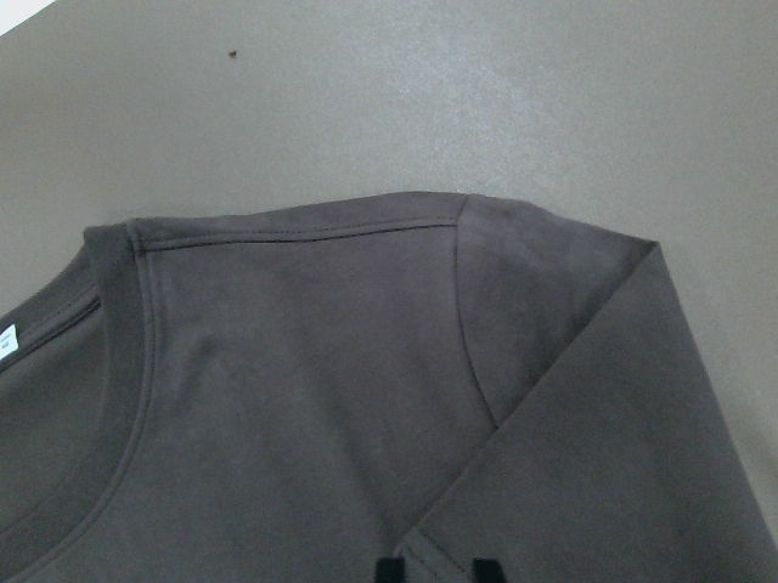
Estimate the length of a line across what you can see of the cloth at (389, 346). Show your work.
Physical size ≈ 13.0 cm
Opposite edges: (389, 193), (389, 555)
Size in pixels = 555 − 193 = 362 px
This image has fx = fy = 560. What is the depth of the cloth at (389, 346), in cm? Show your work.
Distance = focal length × physical size ÷ size in pixels = 560 × 13.0 ÷ 362 = 20.1 cm
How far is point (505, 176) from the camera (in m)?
0.211
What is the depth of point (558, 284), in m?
0.196
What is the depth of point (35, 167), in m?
0.248
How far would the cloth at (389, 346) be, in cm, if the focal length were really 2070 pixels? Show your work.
Distance = focal length × physical size ÷ size in pixels = 2070 × 13.0 ÷ 362 = 74.3 cm
